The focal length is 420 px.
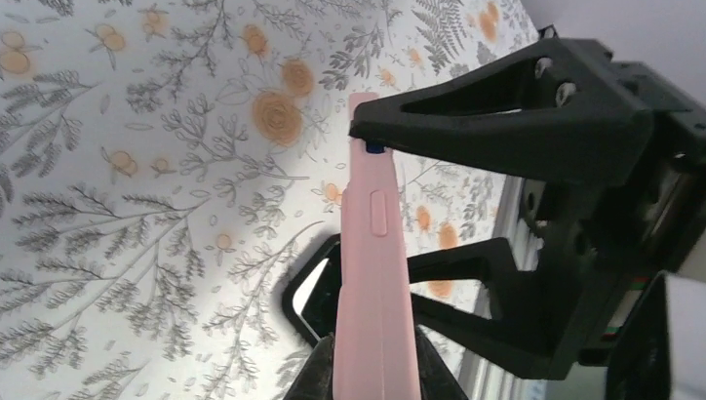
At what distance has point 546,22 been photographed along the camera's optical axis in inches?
28.24

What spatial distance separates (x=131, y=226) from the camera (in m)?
0.220

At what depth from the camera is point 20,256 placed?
188mm

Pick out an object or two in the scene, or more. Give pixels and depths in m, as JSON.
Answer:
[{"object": "pink phone case", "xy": [373, 268], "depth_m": 0.088}, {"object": "side button", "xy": [378, 214], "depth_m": 0.101}]

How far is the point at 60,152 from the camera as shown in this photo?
0.675ft

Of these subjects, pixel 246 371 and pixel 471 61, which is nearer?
pixel 246 371

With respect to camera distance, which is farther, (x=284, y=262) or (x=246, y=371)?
(x=284, y=262)

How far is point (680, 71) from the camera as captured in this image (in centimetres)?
70.1

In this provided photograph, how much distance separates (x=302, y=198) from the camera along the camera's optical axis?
29.7cm

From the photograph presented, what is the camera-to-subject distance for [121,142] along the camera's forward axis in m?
0.225

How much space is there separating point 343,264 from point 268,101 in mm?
224

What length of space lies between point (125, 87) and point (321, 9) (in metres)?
0.179

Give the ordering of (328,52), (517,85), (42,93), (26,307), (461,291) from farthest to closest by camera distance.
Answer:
(461,291) → (328,52) → (42,93) → (26,307) → (517,85)

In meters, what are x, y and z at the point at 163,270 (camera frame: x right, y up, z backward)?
(-0.100, -0.038, -0.226)

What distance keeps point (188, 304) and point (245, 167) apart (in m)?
0.090

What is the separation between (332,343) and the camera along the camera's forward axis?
85 millimetres

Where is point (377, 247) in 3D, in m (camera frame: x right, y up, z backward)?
(0.006, -0.010, -0.093)

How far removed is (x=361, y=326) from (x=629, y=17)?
31.54 inches
